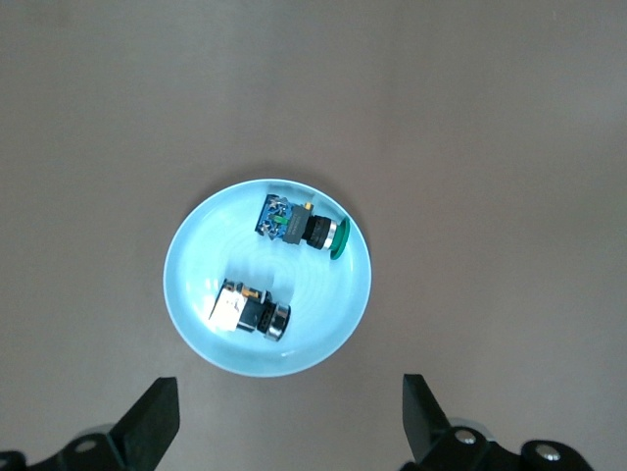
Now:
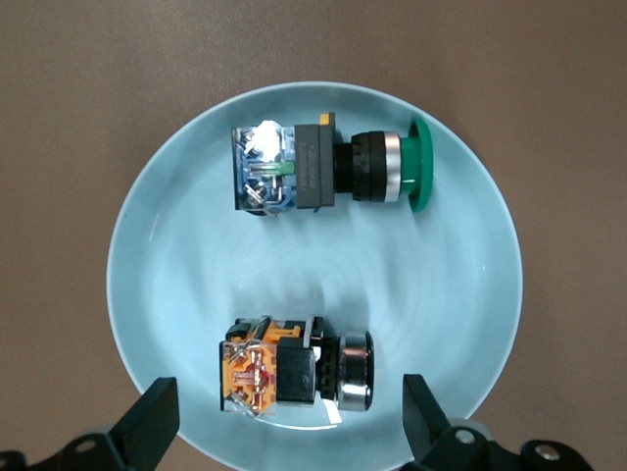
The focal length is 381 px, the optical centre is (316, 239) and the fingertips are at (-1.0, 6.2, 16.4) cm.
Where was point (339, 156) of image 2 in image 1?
[308, 224]
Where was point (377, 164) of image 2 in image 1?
[323, 234]
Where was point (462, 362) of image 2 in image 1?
[325, 336]
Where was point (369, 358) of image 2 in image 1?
[287, 319]
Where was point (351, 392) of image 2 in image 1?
[272, 331]
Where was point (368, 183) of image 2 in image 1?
[317, 241]
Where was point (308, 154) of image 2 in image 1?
[296, 219]
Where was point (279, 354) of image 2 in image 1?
[247, 303]
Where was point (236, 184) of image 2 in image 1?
[259, 220]
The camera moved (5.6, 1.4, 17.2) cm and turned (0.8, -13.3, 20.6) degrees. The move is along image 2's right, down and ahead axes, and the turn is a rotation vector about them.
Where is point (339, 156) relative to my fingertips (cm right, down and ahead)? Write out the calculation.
In image 1: (308, 224)
Lens distortion: small
With the camera's turn undone = (308, 224) rotated by (-0.8, 13.3, -20.6) degrees = (392, 217)
Disparity in y = 217 - 156 = 61 px
Pixels from centre = 217 - 239 = -22 px
Depth = (focal length · move down - pixels from centre · move ahead) / disparity = (381 · 1.4 - (-22) · 17.2) / 61 = (533.4 - (-378.4)) / 61 = 911.8 / 61 = 14.9 cm
Right of the camera = (x - centre x) · depth / focal length = (339 - 316) · 14.9 / 381 = 0.9 cm
Down from the camera = (y - centre y) · depth / focal length = (156 - 239) · 14.9 / 381 = -3.2 cm
Offset = (right, down, depth) - fingertips = (0.9, -3.2, 14.9) - (-1.0, 6.2, 16.4) = (1.9, -9.4, -1.5) cm
Would the fingertips close on that exact spot? no
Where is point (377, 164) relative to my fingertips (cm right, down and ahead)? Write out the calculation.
In image 1: (323, 234)
Lens distortion: small
With the camera's turn undone = (323, 234) rotated by (-0.8, 13.3, -20.6) degrees = (410, 221)
Disparity in y = 221 - 164 = 57 px
Pixels from centre = 221 - 239 = -18 px
Depth = (focal length · move down - pixels from centre · move ahead) / disparity = (381 · 1.4 - (-18) · 17.2) / 57 = (533.4 - (-309.6)) / 57 = 843 / 57 = 14.8 cm
Right of the camera = (x - centre x) · depth / focal length = (377 - 316) · 14.8 / 381 = 2.4 cm
Down from the camera = (y - centre y) · depth / focal length = (164 - 239) · 14.8 / 381 = -2.9 cm
Offset = (right, down, depth) - fingertips = (2.4, -2.9, 14.8) - (-1.0, 6.2, 16.4) = (3.4, -9.1, -1.6) cm
Would the fingertips close on that exact spot? no
